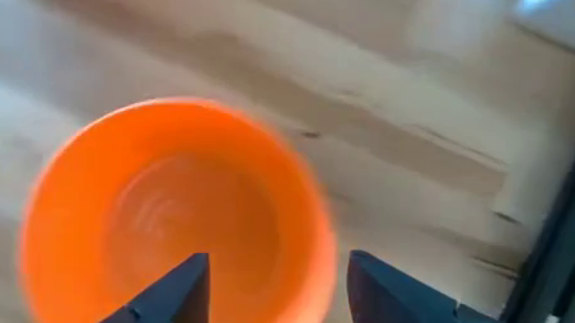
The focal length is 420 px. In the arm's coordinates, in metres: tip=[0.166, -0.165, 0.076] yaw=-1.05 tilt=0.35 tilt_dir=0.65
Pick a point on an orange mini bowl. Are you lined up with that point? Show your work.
Orange mini bowl: at (173, 183)
Going straight down, the gripper lands at: (274, 235)
Offset right in the picture: about -0.049 m
Offset up in the picture: about 0.025 m
Picture right, in the arm's axes = (cos(yaw), sin(yaw)) = (cos(-1.05), sin(-1.05)) = (0.498, -0.867)
Picture up, in the arm's axes = (-sin(yaw), cos(yaw)) = (0.867, 0.498)
Move = offset right * picture right + offset up * picture up = -0.049 * (0.498, -0.867) + 0.025 * (0.867, 0.498) = (-0.003, 0.055) m
New position = tip + move = (0.166, -0.165) + (-0.003, 0.055) = (0.163, -0.110) m
Length of the move = sqrt((-0.003)^2 + 0.055^2) = 0.055 m
Lined up (within 0.02 m)? 0.055 >= 0.02, so no
